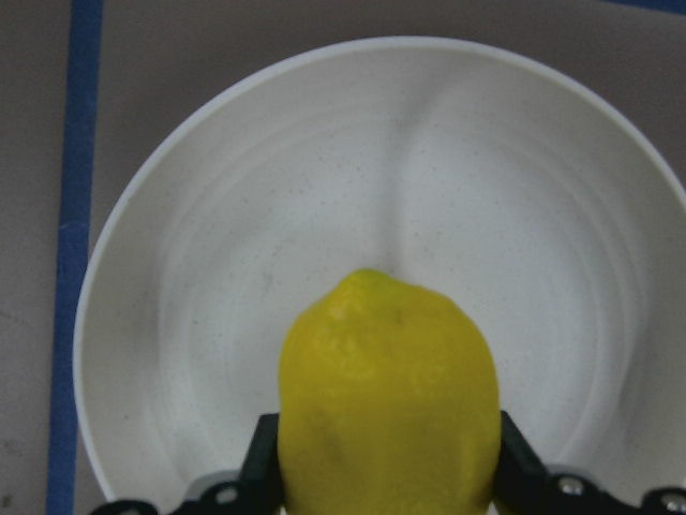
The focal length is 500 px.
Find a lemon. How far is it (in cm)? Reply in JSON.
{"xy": [389, 423], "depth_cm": 12.7}
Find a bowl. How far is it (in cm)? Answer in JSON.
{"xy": [448, 165], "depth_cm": 16.2}
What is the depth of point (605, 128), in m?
0.15
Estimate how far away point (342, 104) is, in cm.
15.1
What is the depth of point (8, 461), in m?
0.18
